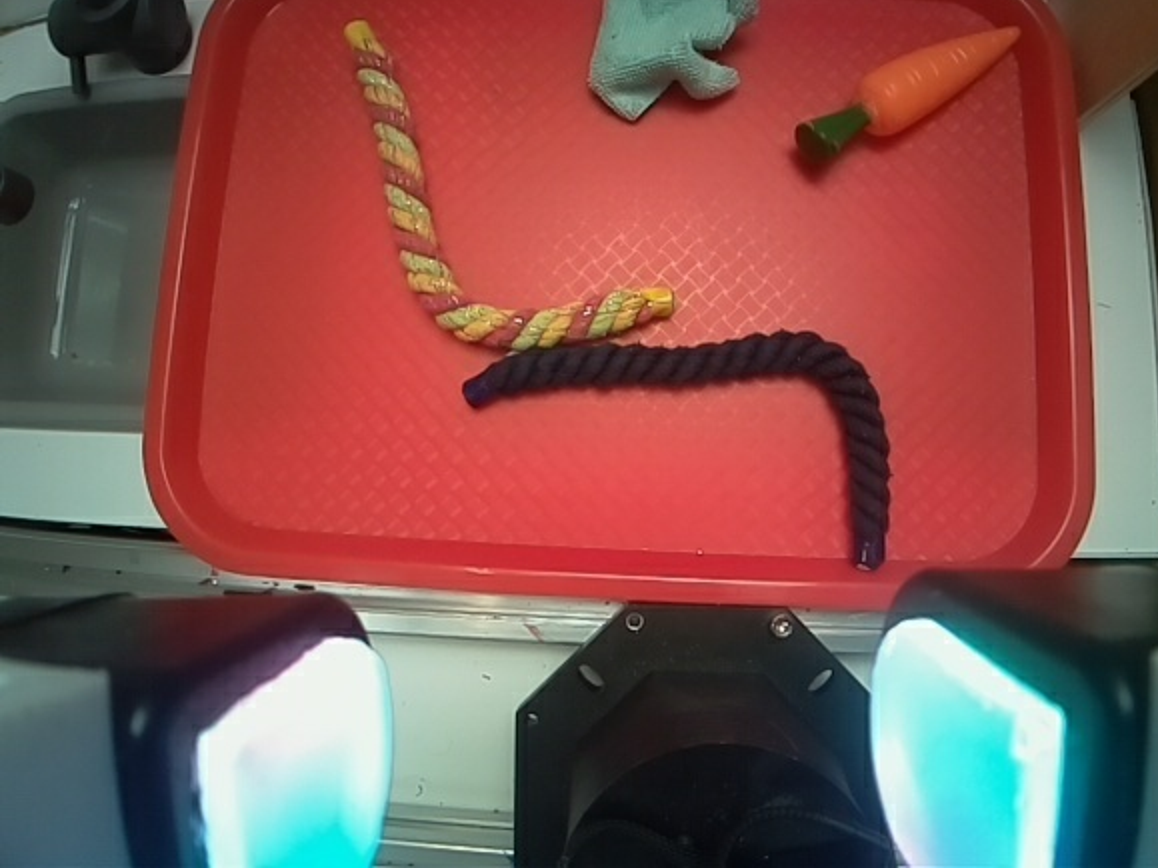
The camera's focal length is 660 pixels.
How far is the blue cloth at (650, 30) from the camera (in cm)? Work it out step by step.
Actual size ≈ 5.5 cm
Edges: (602, 20), (721, 45)
Size in pixels = √((721 − 602)² + (45 − 20)²) = 122 px
Depth = focal length × actual size ÷ size in pixels = 660 × 5.5 ÷ 122 = 29.8 cm
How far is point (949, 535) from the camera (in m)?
0.276
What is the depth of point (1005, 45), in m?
0.284
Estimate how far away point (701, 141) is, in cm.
30.0
